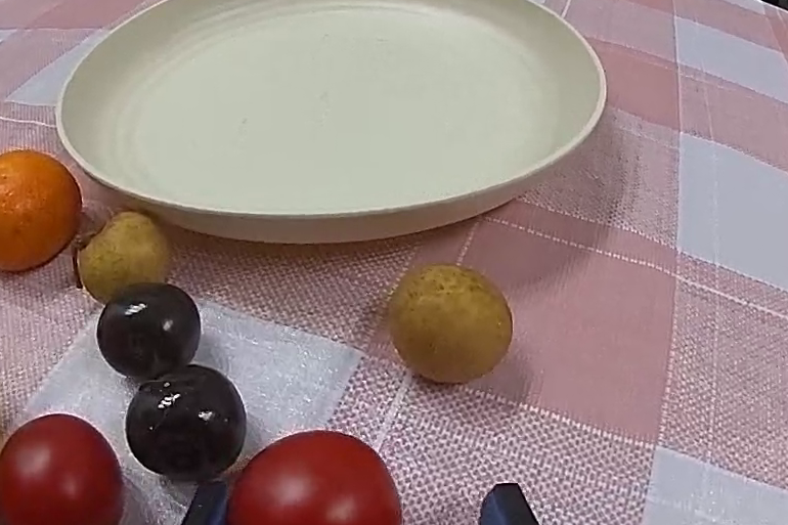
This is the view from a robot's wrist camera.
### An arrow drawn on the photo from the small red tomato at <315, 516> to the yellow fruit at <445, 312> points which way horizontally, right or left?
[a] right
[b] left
a

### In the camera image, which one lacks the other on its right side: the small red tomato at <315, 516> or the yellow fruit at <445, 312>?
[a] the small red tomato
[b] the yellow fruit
b

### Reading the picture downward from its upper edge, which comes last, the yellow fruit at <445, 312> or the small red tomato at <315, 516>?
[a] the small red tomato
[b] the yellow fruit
a

